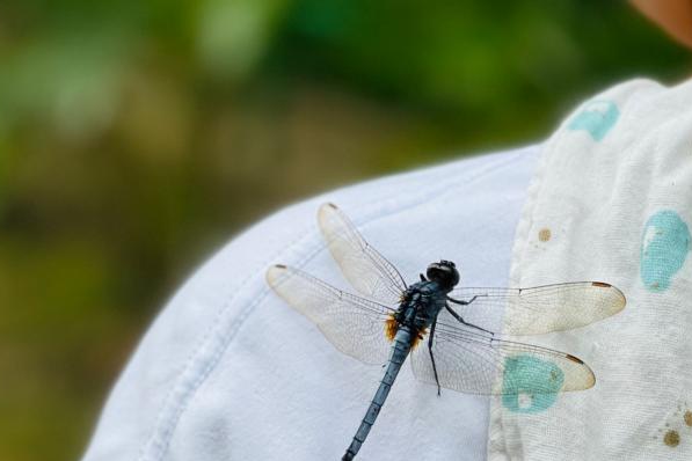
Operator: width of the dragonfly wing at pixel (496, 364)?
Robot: 11 mm
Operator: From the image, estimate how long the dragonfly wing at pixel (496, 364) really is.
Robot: 35 mm
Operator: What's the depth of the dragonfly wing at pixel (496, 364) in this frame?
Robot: 337 mm
